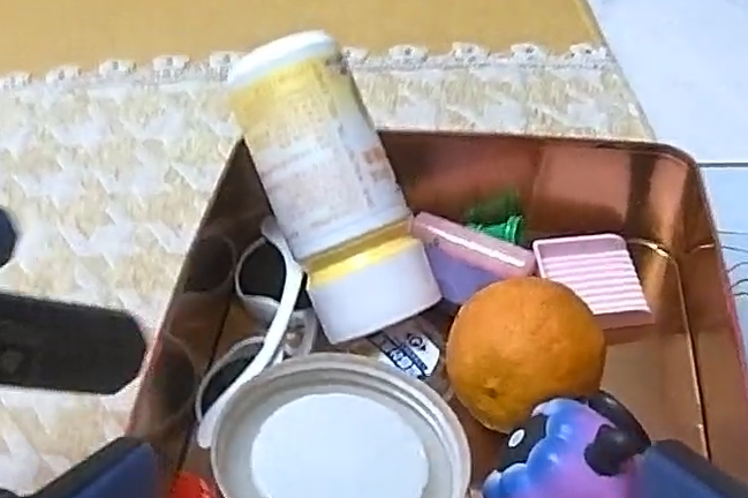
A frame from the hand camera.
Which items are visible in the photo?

A yellow-and-white bottle, an orange, white-framed glasses, a round pale lid, a pink ridged item, a green object, a pink and purple item, and a blue and purple figure are visible in a copper-coloured container.

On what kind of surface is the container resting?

A patterned cream cloth with lace trim.

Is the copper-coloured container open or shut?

It is open.

Determine the length of the yellow-and-white bottle at (322, 180).

The estimated length of the yellow-and-white bottle at (322, 180) is 10.7 centimeters.

What's the actual width across the yellow-and-white bottle at (322, 180)?

Side to side, the width of the yellow-and-white bottle at (322, 180) is about 4.4 centimeters.

